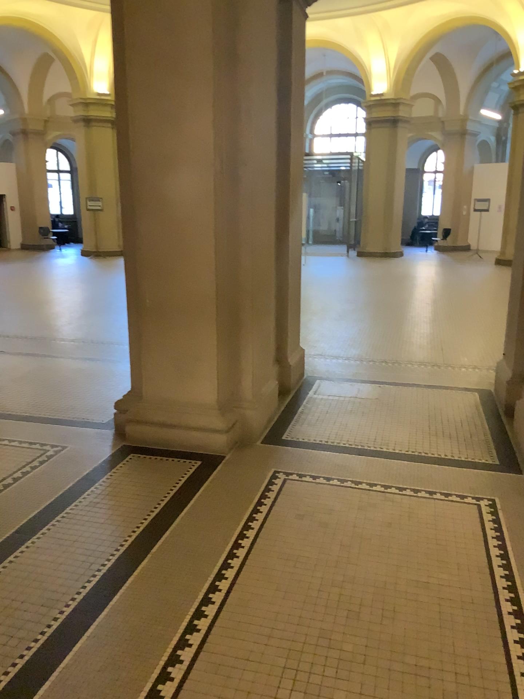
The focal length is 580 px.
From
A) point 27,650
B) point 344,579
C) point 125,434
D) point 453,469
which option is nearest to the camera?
point 27,650

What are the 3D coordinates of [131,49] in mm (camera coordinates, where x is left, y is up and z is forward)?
(761, 1714, 3396)

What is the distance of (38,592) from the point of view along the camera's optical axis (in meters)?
2.34

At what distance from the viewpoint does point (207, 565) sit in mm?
2521

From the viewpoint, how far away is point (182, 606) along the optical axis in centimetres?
226

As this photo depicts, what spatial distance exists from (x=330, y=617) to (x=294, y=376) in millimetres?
2520

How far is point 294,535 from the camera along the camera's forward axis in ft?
9.08

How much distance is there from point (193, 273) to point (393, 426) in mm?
1808

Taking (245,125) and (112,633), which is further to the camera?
(245,125)

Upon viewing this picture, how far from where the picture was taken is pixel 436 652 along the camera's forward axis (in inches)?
80.0

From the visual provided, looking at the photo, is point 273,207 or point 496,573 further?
point 273,207

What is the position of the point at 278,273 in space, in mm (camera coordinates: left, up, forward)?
(-122, 480, 4047)

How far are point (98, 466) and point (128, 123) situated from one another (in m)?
2.07

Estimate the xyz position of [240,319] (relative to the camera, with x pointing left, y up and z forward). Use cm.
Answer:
(14, 15, 390)

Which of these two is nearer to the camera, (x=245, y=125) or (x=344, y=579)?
(x=344, y=579)

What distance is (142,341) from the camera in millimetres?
3771

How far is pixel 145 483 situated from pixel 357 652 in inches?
64.1

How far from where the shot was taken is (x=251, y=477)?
3.35 m

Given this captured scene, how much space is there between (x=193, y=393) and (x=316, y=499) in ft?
3.64

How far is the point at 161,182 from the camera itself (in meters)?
3.50

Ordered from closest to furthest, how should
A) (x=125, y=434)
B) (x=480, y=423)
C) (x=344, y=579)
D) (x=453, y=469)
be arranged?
(x=344, y=579), (x=453, y=469), (x=125, y=434), (x=480, y=423)

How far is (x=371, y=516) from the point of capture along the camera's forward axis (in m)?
2.94

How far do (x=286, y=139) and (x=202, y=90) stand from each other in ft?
2.33
